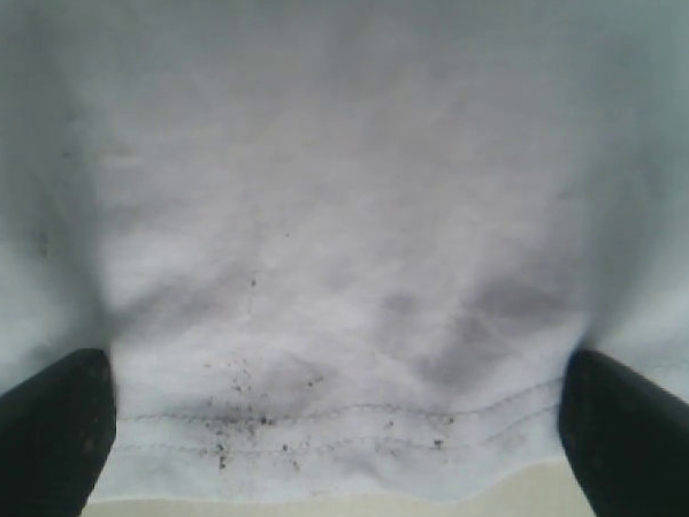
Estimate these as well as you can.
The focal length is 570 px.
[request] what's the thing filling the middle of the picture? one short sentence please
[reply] it's a whitish piece of fabric with dark specks on it.
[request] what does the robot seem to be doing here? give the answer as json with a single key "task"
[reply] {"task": "handling or flattening a piece of cloth"}
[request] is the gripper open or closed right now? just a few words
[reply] it's open
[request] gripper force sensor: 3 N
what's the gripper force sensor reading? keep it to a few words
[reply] 3 N
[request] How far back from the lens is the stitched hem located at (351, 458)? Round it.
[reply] 12 centimetres
